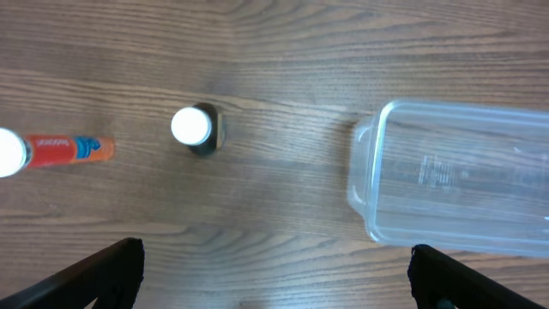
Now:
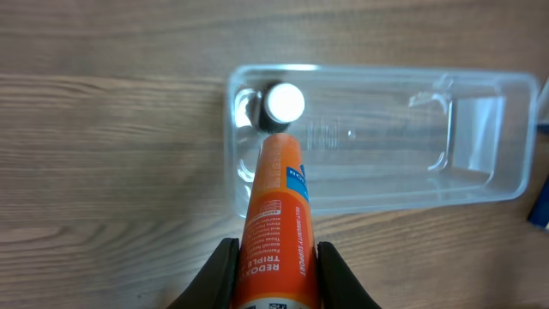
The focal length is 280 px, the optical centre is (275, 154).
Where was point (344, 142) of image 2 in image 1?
[455, 180]
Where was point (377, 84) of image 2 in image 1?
[494, 125]
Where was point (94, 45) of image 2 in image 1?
[241, 70]
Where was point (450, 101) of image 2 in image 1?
out of view
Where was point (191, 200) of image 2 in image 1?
[302, 218]
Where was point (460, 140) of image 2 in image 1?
out of view
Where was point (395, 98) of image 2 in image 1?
[511, 141]
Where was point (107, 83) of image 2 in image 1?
[246, 103]
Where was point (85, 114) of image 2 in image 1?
[223, 129]
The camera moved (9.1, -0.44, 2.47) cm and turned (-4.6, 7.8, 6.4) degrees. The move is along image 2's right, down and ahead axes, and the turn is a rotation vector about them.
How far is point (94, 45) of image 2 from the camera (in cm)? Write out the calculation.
Match in image 1: (241, 70)
Lens distortion: small
With the camera's turn undone = (241, 70) rotated by (4.6, -7.8, -6.4) degrees = (189, 49)
Disparity in x = 189 - 94 = 95 px
Pixels from centre = 189 - 275 = -86 px
Depth = (focal length * move right - pixels from centre * move ahead) / disparity = (280 * 9.1 - (-86) * 2.47) / 95 = (2548 - (-212.42)) / 95 = 2760.42 / 95 = 29.1 cm
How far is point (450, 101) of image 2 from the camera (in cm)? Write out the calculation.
Match in image 1: out of view, so can't triangulate
Depth by eye ≈ 38.1 cm
